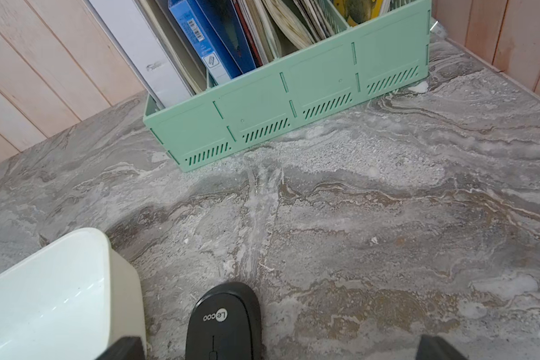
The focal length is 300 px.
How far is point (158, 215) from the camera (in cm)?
37.5
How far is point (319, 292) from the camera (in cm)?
25.7
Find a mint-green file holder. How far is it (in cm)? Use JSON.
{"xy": [373, 59], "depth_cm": 33.5}
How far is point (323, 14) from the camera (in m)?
0.35
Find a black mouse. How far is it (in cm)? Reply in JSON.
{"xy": [223, 334], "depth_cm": 23.2}
